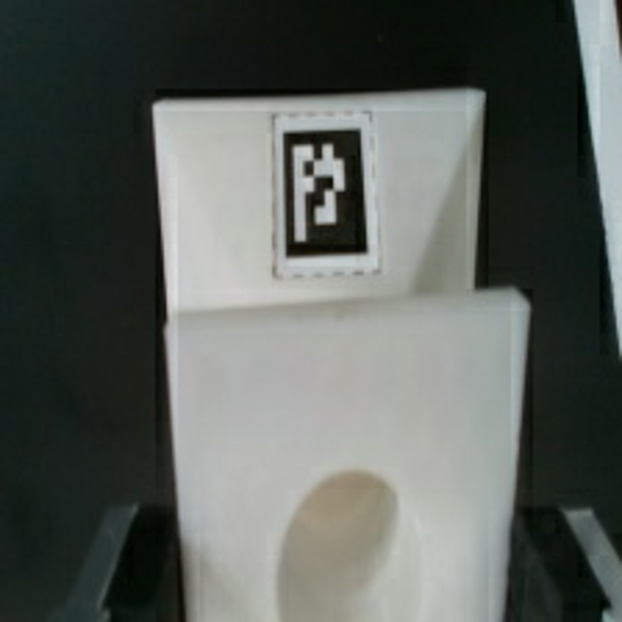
(1) Farther one, the spot at (304,212) or the spot at (584,62)?
Solution: The spot at (584,62)
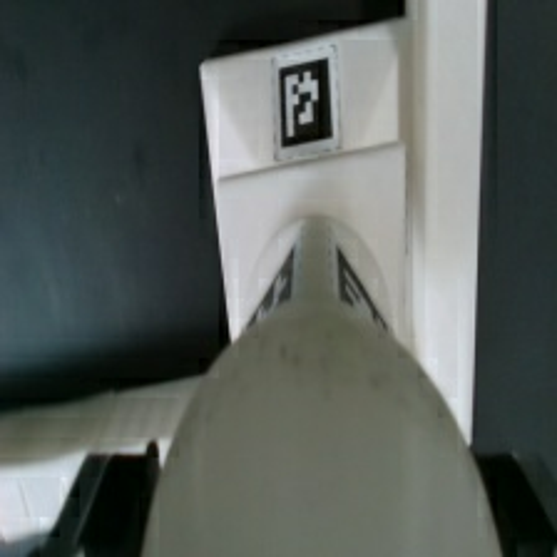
(2) Farther one, the spot at (115,326) or the spot at (274,162)?
Solution: The spot at (115,326)
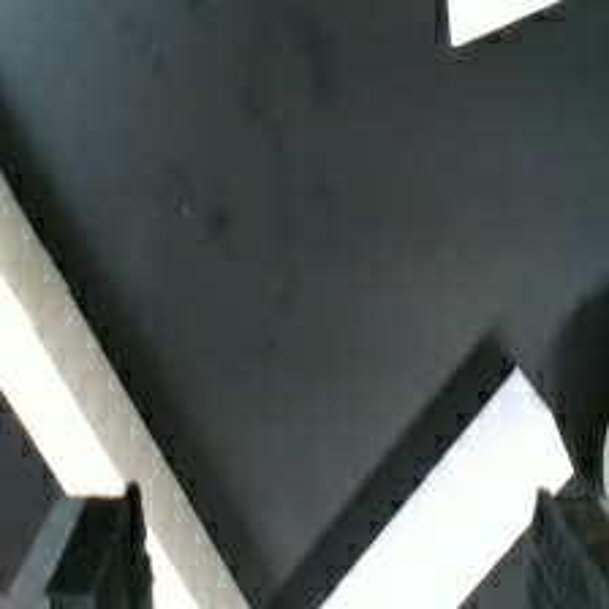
(3) Farther one, the spot at (9,430) or the spot at (31,352)?
Solution: The spot at (9,430)
